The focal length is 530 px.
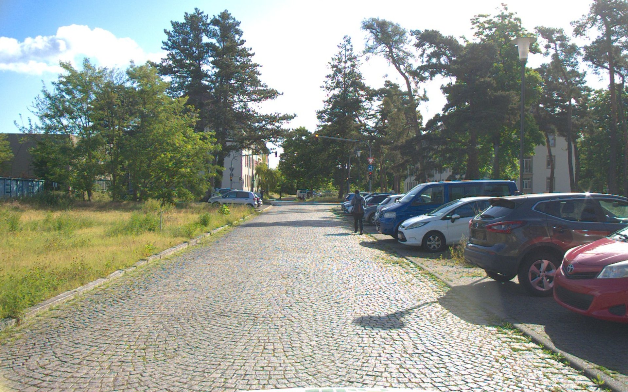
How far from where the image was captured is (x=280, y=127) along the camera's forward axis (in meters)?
63.1

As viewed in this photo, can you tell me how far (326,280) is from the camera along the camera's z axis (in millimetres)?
9188

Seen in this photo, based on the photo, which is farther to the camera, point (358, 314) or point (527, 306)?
point (527, 306)

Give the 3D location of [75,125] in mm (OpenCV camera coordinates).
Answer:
(-18756, -4953, 40687)

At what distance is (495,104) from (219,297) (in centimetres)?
3901

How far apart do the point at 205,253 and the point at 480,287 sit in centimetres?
715

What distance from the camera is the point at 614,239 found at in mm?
6828

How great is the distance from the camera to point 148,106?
131 ft

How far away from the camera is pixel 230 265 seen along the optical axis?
432 inches

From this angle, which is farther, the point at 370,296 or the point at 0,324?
the point at 370,296

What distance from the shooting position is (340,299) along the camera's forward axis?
744 cm

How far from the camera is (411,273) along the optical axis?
1088cm

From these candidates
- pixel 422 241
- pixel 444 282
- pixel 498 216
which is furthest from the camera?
pixel 422 241

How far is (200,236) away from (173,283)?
8.87m

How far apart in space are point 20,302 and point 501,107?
39.6 m

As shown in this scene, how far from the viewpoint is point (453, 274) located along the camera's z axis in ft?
34.7

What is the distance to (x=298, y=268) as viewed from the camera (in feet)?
34.5

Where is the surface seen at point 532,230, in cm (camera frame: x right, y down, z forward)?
(339, 58, 837)

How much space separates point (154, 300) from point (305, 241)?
31.1 ft

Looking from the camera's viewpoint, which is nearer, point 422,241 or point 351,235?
point 422,241

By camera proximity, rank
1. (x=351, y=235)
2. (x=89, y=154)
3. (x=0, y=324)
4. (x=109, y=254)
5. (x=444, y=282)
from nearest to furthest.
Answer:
(x=0, y=324) → (x=444, y=282) → (x=109, y=254) → (x=351, y=235) → (x=89, y=154)

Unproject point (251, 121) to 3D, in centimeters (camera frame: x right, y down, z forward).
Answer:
(-755, -760, 5856)

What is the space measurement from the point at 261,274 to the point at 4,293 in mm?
4069
